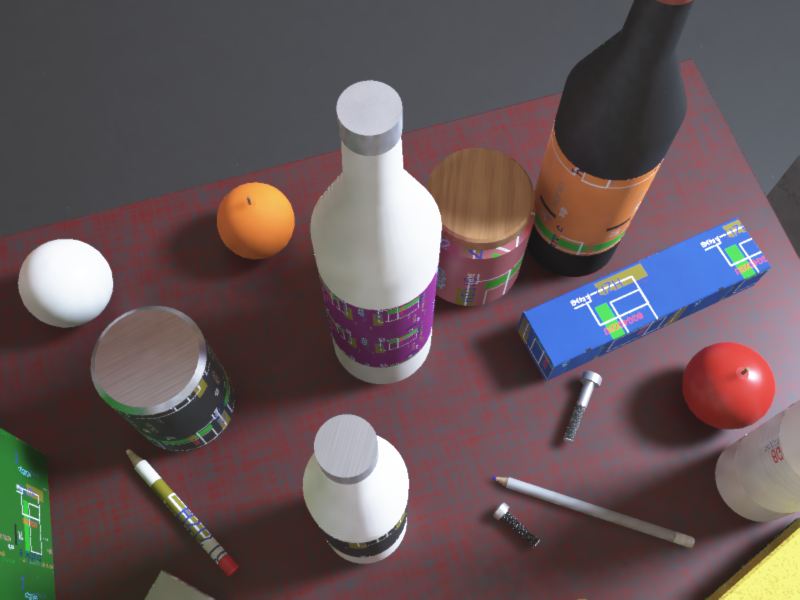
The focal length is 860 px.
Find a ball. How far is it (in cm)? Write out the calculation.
Location: (65, 283)
Opposite edges: (65, 239), (65, 326)
Size in the image = 326 − 239 = 87 px
Actual size ≈ 6.4 cm
Depth = focal length × actual size ÷ size in the image = 860 × 6.4 ÷ 87 = 63.3 cm
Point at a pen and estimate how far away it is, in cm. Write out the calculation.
Location: (183, 514)
Opposite edges: (123, 445), (234, 572)
Size in the image = √((234 − 123)² + (572 − 445)²) = 169 px
Actual size ≈ 12.6 cm
Depth = focal length × actual size ÷ size in the image = 860 × 12.6 ÷ 169 = 64.1 cm
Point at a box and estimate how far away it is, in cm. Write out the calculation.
Location: (641, 298)
Opposite edges: (528, 349), (755, 244)
Size in the image = √((755 − 528)² + (349 − 244)²) = 250 px
Actual size ≈ 19.3 cm
Depth = focal length × actual size ÷ size in the image = 860 × 19.3 ÷ 250 = 66.4 cm
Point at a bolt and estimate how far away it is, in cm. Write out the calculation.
Location: (582, 403)
Opposite edges: (569, 442), (593, 372)
Size in the image = √((593 − 569)² + (442 − 372)²) = 74 px
Actual size ≈ 5.6 cm
Depth = focal length × actual size ÷ size in the image = 860 × 5.6 ÷ 74 = 65.1 cm
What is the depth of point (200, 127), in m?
1.812
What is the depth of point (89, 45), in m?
1.895
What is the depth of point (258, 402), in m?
0.648
